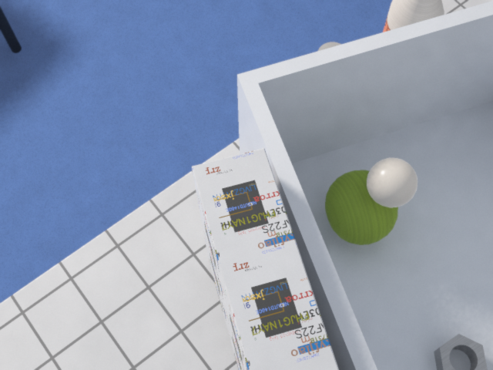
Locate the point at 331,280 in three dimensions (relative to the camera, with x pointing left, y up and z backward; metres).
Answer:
(-0.059, -0.067, -0.457)

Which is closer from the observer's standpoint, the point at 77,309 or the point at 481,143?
the point at 77,309

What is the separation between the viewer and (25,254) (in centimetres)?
155.0

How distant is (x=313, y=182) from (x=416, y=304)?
0.512ft

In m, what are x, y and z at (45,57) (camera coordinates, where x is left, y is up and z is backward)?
(0.548, 0.347, -1.789)

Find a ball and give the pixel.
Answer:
[392,182]

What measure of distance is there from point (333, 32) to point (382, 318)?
1327 millimetres

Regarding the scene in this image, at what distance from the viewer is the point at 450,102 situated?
2.235 feet

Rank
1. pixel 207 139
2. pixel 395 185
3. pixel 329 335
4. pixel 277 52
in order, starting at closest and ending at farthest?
pixel 329 335 < pixel 395 185 < pixel 207 139 < pixel 277 52

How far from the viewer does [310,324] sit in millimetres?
412

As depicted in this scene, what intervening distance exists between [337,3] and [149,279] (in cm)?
141.2

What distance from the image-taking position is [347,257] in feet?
2.10

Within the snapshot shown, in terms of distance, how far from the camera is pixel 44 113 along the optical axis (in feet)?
5.62

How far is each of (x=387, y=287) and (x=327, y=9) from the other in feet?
4.48

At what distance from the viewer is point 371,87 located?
596 millimetres

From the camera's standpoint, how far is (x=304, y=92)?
56.3 centimetres

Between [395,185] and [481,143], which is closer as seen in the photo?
[395,185]

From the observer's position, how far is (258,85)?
52.6 centimetres
